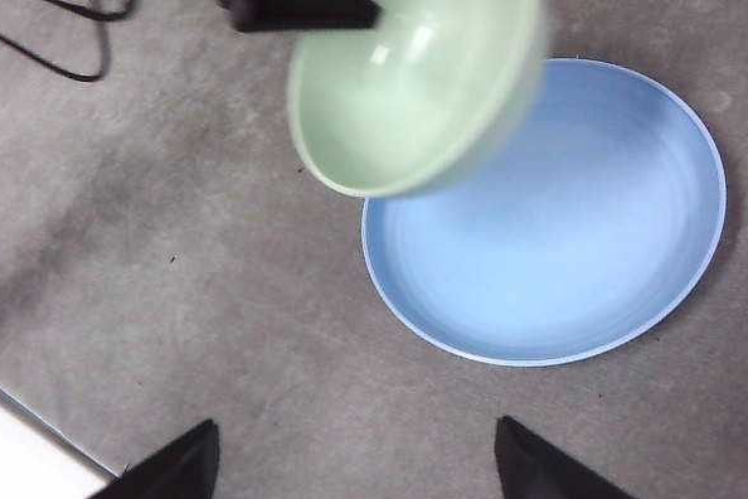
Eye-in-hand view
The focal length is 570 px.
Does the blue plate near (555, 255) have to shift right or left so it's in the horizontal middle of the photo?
Left.
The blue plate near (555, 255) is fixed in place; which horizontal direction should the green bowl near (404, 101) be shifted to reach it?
Right.
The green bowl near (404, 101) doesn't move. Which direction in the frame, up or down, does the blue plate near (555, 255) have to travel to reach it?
Up.
